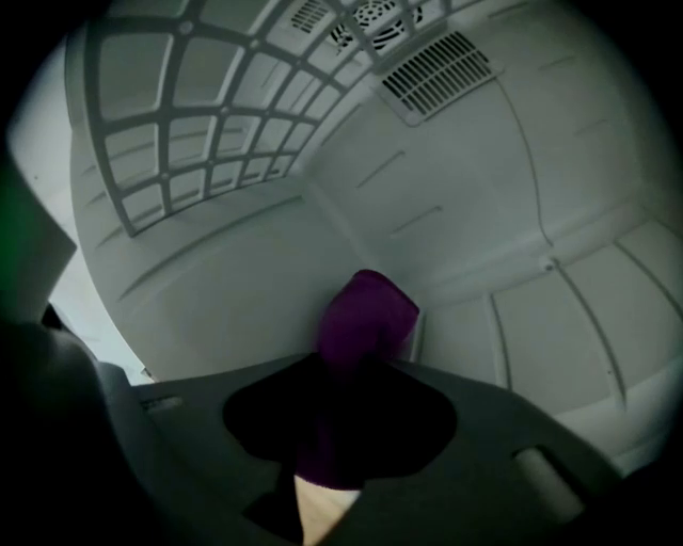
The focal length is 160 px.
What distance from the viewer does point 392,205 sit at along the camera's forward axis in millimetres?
149

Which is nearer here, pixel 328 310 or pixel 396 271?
pixel 328 310

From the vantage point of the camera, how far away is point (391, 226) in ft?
0.53

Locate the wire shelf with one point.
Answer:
(203, 116)

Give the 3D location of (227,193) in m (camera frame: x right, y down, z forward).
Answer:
(-0.093, -0.064, 0.108)

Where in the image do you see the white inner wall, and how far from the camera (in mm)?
(267, 267), 113 mm

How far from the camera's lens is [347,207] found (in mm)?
169

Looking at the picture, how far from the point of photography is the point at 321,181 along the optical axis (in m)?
0.16

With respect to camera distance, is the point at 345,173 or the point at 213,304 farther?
the point at 345,173

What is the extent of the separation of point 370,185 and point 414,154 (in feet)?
0.16

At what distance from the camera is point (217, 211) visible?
98 mm

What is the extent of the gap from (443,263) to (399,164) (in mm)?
110

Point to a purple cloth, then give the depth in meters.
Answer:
[365,315], 0.103 meters

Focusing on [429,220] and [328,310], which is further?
[429,220]

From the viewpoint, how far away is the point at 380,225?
0.17 m

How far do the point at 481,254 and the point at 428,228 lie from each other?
0.204 ft

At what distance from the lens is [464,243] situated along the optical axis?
13.7 cm

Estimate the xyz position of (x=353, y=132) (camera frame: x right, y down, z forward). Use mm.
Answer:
(11, -131, 124)

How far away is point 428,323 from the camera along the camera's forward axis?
138 millimetres

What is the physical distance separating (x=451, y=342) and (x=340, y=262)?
12.3 cm
